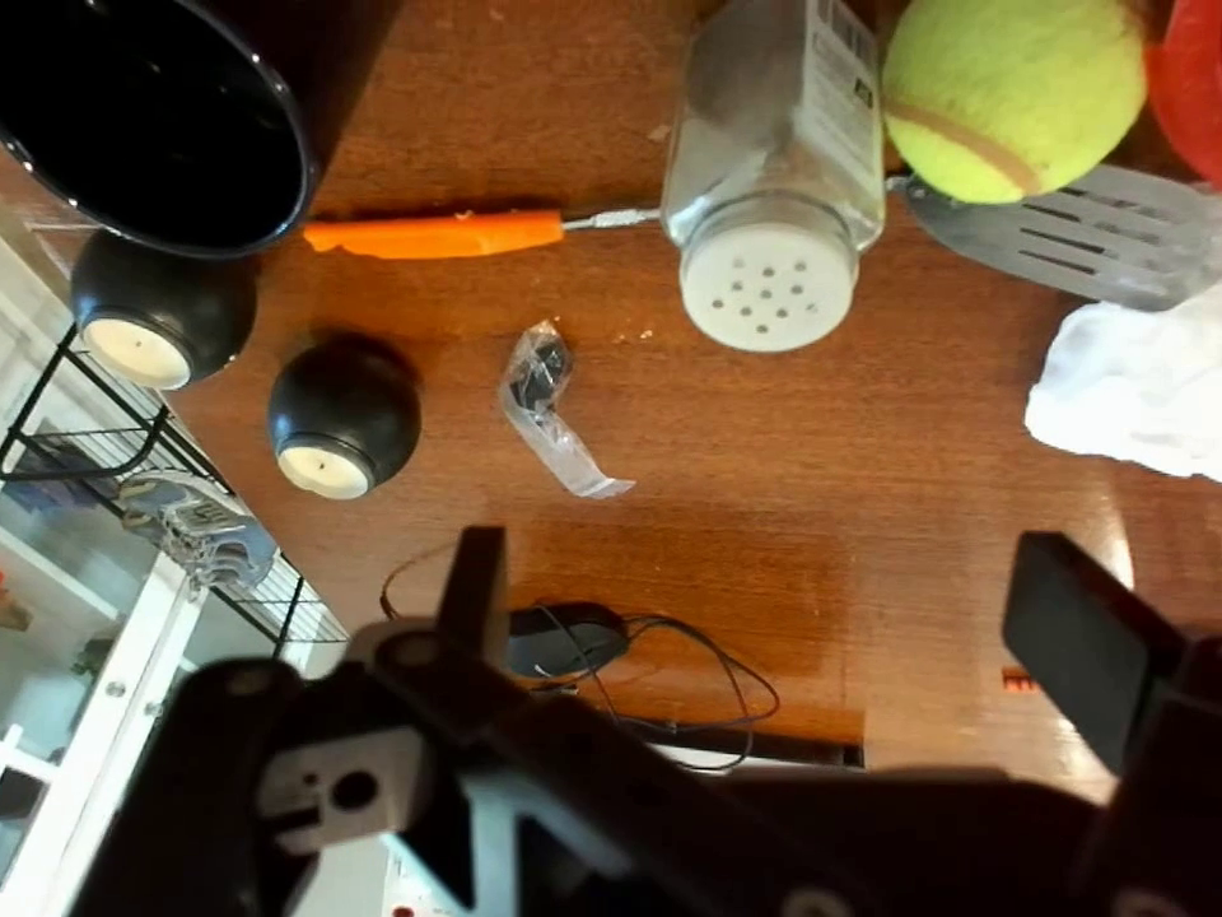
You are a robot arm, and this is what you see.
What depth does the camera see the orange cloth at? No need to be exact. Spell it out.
Not in view
